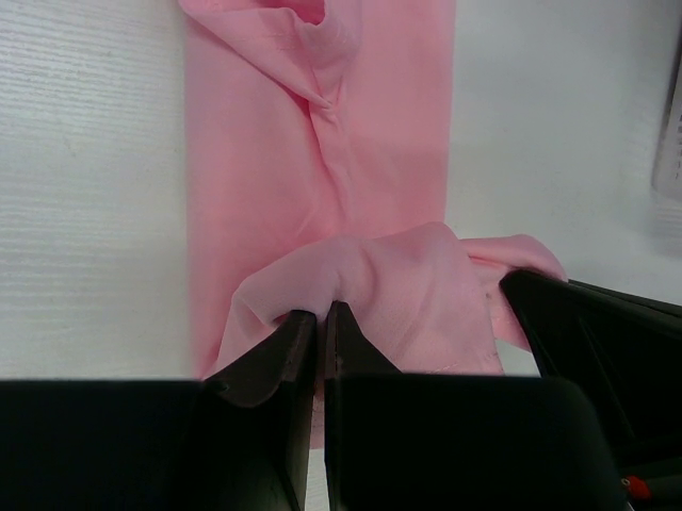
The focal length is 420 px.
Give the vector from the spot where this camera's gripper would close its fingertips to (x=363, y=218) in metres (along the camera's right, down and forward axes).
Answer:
(0.022, -0.043, 0.106)

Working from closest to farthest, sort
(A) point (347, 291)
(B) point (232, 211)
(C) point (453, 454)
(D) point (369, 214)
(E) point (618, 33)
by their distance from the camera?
(C) point (453, 454) → (A) point (347, 291) → (B) point (232, 211) → (D) point (369, 214) → (E) point (618, 33)

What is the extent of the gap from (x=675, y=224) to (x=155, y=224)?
0.501 m

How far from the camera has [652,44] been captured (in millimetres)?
364

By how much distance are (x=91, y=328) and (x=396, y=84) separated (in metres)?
0.222

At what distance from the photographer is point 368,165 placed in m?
0.251

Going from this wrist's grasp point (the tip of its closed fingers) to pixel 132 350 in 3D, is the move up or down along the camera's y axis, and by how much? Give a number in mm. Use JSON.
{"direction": "down", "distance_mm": 30}

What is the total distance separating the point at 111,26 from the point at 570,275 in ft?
1.250

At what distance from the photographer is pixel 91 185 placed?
0.196 metres

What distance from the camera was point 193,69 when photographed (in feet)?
0.678

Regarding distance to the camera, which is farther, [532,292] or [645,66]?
[645,66]

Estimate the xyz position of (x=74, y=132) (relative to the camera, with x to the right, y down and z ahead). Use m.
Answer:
(-0.121, -0.060, 0.190)

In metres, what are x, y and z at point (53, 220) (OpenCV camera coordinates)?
(-0.132, -0.019, 0.192)

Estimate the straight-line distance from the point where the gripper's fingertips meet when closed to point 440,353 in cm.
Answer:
4.6

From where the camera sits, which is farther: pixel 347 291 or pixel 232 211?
pixel 232 211

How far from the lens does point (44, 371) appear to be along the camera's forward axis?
0.201 m

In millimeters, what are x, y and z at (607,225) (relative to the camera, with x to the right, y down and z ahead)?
(251, -34, 382)

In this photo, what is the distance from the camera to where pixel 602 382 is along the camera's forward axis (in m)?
0.162

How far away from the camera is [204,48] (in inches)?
8.15

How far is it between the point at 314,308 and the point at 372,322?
22 millimetres

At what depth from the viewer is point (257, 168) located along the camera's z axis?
22.7 centimetres

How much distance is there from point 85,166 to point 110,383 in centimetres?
19.6

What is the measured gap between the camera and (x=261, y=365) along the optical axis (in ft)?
0.284

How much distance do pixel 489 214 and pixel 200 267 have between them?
8.33 inches

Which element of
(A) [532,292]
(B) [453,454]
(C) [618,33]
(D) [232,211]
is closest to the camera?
(B) [453,454]

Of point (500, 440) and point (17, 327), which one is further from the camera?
point (17, 327)

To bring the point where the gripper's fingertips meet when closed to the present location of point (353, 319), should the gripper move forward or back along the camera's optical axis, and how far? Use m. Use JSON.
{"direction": "back", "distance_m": 0.029}
